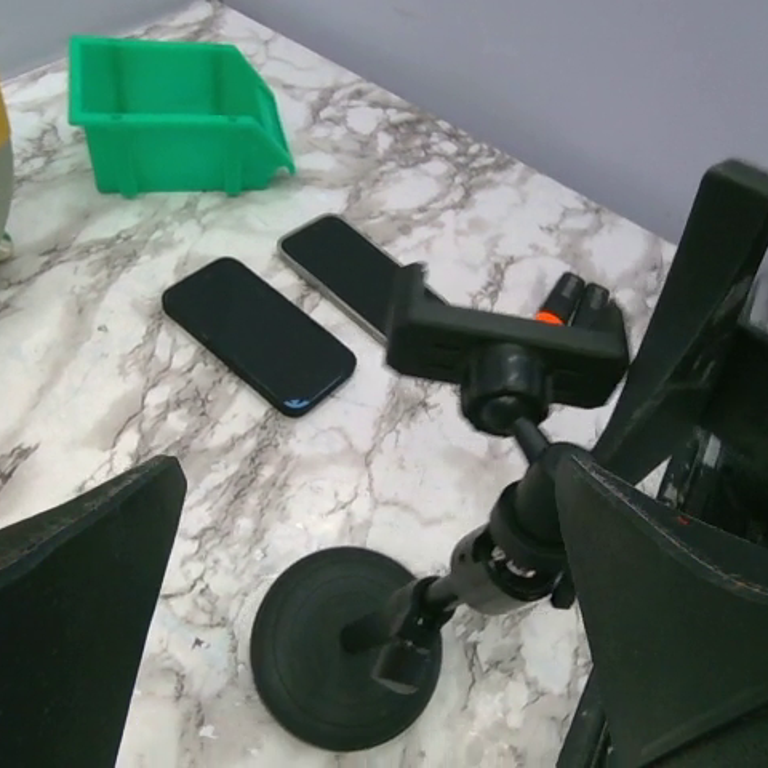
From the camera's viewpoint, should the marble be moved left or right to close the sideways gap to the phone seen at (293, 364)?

right

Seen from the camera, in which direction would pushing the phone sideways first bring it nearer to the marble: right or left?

left

